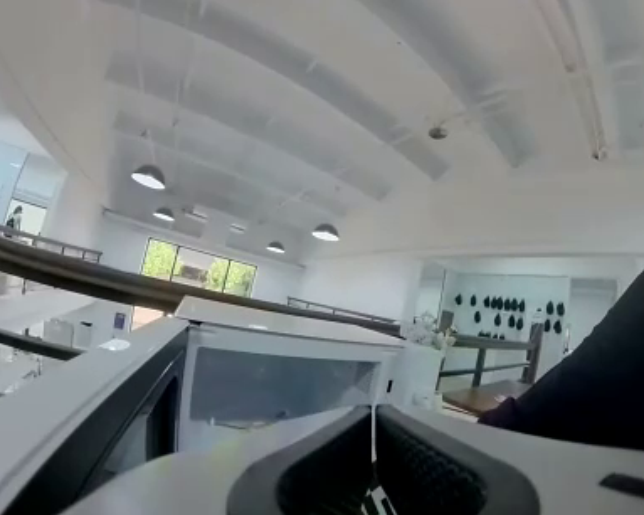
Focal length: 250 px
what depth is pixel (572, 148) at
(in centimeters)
218.4
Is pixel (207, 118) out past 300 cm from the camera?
Yes
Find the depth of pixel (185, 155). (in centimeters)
462.2
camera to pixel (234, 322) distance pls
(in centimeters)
31.4
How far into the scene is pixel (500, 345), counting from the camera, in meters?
1.526
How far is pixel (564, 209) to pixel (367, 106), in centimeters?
297.0
